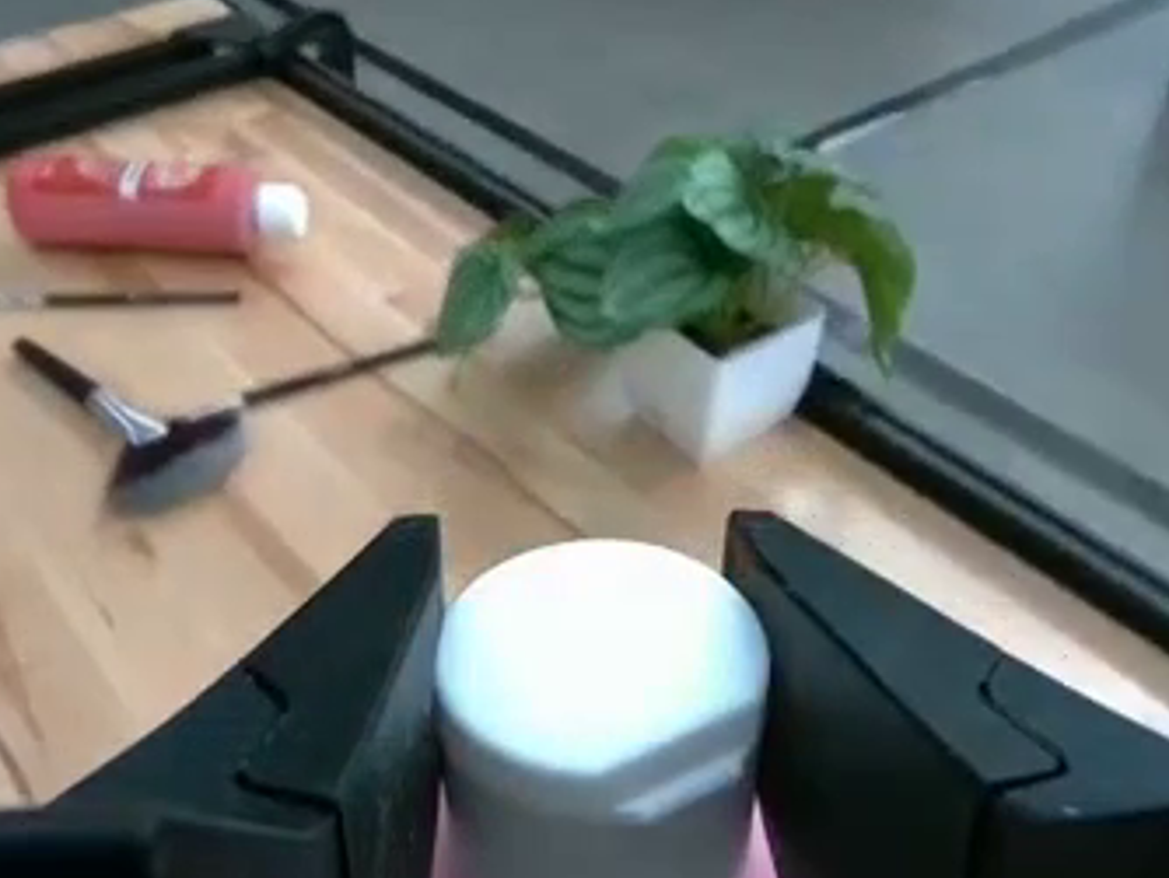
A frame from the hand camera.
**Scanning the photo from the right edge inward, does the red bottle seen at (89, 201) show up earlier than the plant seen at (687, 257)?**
no

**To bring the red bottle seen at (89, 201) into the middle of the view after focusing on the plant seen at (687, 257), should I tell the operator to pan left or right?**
left

